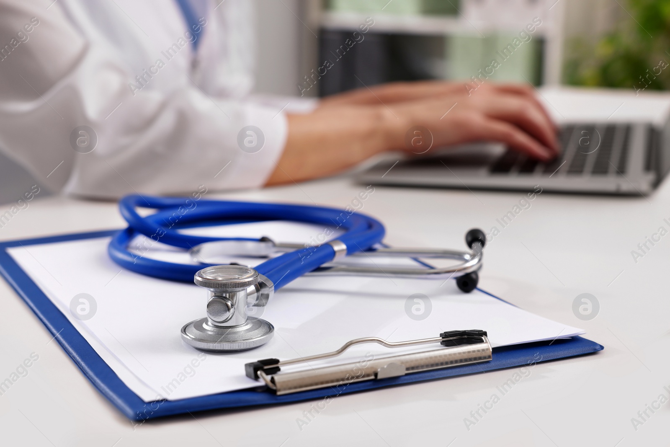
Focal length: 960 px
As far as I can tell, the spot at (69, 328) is 0.527 m from the camera.
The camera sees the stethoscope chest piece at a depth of 0.498 m.
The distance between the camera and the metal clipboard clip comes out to 0.480 m.
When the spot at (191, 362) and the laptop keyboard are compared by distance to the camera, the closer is the spot at (191, 362).
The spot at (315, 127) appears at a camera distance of 0.926 m.
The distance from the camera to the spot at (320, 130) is 0.924 m.
